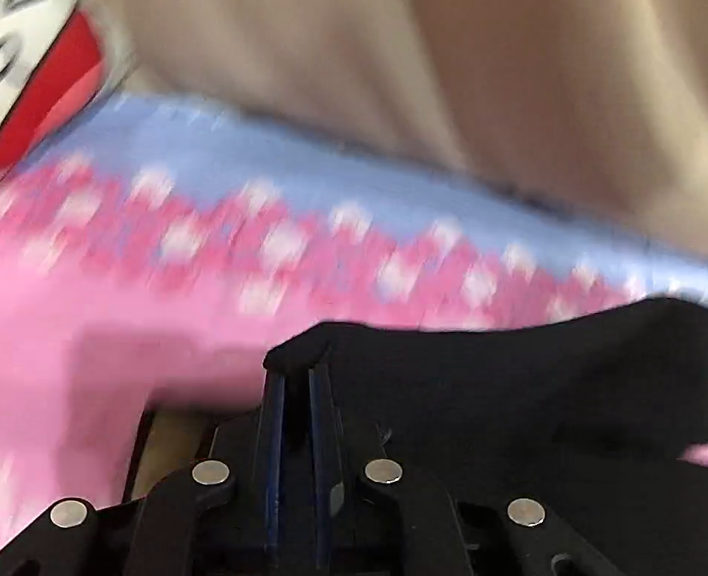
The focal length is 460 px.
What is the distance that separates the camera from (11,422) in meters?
0.24

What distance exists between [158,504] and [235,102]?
447 mm

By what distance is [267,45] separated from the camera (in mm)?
359

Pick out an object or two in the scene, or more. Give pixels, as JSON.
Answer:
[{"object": "black fabric pants", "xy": [557, 401]}]

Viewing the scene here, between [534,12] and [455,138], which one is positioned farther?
[455,138]

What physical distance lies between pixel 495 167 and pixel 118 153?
0.39 m

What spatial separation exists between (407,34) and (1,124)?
345 mm

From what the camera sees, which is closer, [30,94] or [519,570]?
[519,570]

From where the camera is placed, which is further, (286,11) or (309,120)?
(309,120)

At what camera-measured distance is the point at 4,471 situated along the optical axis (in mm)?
221

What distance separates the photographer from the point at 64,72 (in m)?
0.31

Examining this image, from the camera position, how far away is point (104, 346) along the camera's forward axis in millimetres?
300

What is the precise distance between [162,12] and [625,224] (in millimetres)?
532

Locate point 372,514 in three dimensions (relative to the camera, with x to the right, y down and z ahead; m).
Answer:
(0.004, 0.038, 0.071)

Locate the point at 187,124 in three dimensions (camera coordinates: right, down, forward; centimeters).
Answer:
(-17.8, -17.8, 45.1)

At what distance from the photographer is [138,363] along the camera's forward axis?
30.4cm

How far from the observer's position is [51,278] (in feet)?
1.03

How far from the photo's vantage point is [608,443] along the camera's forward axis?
187 mm
